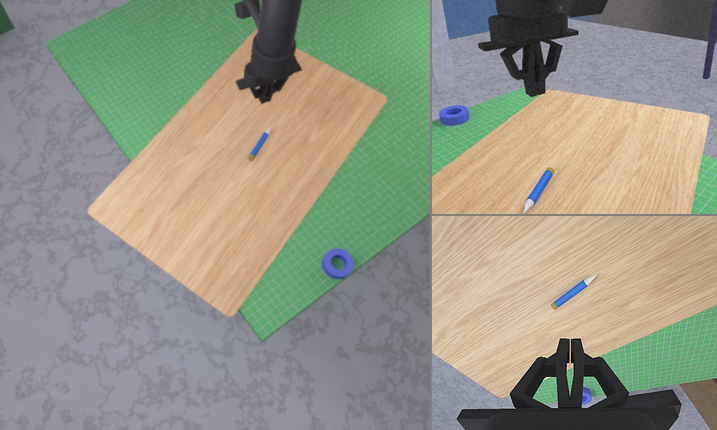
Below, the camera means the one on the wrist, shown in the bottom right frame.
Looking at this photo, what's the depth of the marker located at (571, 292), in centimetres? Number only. 27.7
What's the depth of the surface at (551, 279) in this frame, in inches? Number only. 10.9
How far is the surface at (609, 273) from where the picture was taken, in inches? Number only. 10.8
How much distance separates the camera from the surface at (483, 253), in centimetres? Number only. 25.3
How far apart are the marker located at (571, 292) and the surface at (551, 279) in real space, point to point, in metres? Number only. 0.044
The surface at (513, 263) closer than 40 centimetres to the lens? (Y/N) Y
